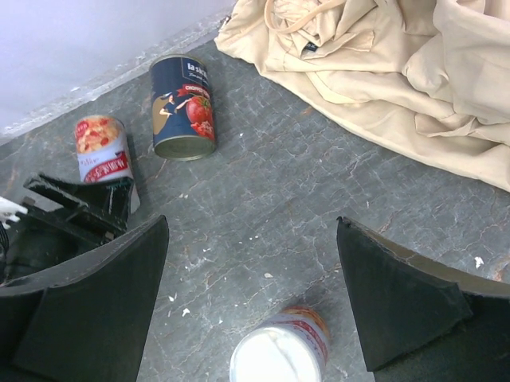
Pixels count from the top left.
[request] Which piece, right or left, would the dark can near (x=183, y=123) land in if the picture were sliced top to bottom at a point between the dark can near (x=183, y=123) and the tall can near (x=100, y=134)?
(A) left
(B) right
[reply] B
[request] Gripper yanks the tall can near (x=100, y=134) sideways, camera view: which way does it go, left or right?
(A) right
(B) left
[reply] A
